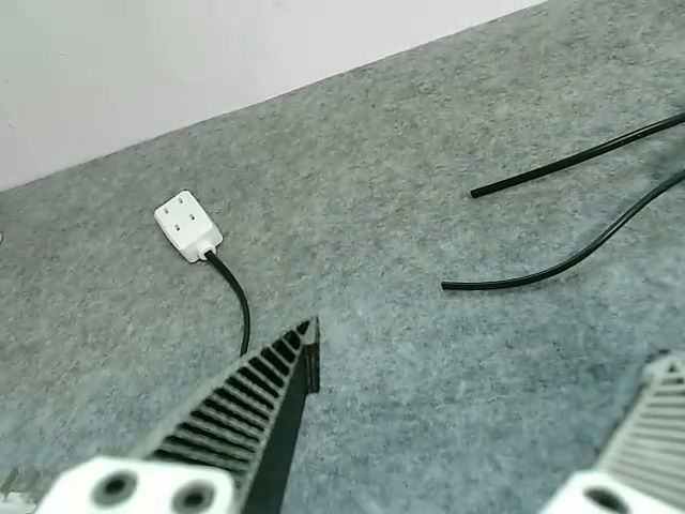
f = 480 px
Which is the more faraway one, the point at 321,231 or the point at 422,277? Return JSON. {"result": "point at 321,231"}
Length of the straight line joining the point at 321,231 and the point at 422,277, in mm? Return JSON. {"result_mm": 75}
Please give distance of the point at 35,372 from the point at 81,253. Report lengths in mm. Return JSON. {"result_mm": 99}
What's the length of the vector from the point at 171,397 to the point at 216,170, in mm? Return JSON. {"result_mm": 185}
Please tell me the depth of the point at 35,372 as seen from the camera. Report lengths in mm. Return JSON. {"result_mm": 300}
From the camera, how far is the point at 216,170, in mm? Return JSON. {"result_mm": 373}
Which has the larger depth value, the point at 91,241 or the point at 171,397? Return JSON. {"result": "point at 91,241"}
